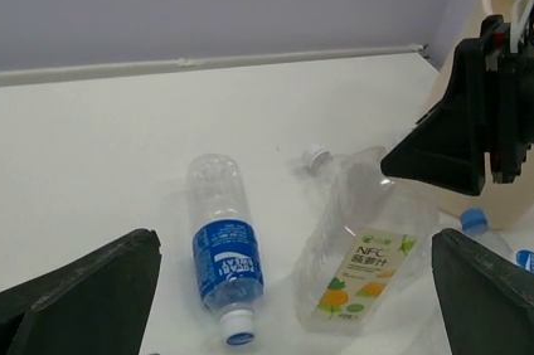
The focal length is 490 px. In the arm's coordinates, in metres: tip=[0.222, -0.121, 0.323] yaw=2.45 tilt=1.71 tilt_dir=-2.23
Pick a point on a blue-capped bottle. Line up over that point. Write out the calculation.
Blue-capped bottle: pixel (226, 243)
Spot straight below the gripper: below the image
Offset right in the image ~ -0.006 m
Offset up in the image ~ 0.204 m
Image right, in the arm's axes = (cos(yaw), sin(yaw)) = (cos(2.45), sin(2.45)) = (-0.770, 0.638)
Image up, in the arm's axes = (-sin(yaw), cos(yaw)) = (-0.638, -0.770)
Move = offset right * image right + offset up * image up = -0.006 * (-0.770, 0.638) + 0.204 * (-0.638, -0.770) = (-0.126, -0.161) m
Goal = tip + move = (0.222, -0.121) + (-0.126, -0.161) = (0.096, -0.282) m
Length of the move = sqrt((-0.126)**2 + (-0.161)**2) = 0.204 m
Already lined up (within 0.02 m)? 0.204 >= 0.02, so no
